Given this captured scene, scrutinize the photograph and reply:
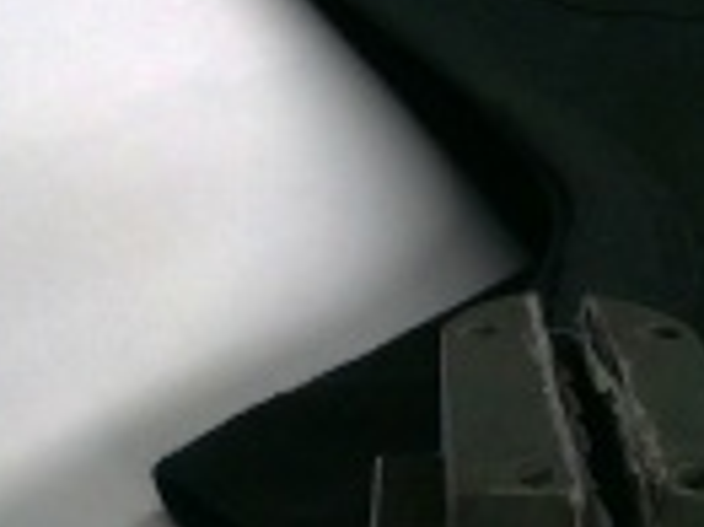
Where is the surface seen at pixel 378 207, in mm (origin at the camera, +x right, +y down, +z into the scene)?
(5, -10, 210)

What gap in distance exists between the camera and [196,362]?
0.580 feet

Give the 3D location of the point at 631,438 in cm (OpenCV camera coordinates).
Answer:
(2.1, 1.3, 8.7)

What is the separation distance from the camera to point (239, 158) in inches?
8.05

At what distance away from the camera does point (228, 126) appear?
20.8cm

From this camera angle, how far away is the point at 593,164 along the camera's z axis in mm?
229

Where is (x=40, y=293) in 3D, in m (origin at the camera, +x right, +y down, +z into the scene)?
(-0.045, 0.005, 0.174)

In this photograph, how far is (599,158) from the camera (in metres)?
0.234

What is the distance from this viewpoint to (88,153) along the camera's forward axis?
0.631ft

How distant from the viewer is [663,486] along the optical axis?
77 millimetres

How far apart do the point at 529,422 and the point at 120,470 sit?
0.087 meters

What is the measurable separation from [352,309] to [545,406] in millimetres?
103

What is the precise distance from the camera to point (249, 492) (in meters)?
0.164

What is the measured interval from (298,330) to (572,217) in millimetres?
61

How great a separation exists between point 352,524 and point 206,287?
45 mm

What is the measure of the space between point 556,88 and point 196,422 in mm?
123

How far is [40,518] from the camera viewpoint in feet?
0.504
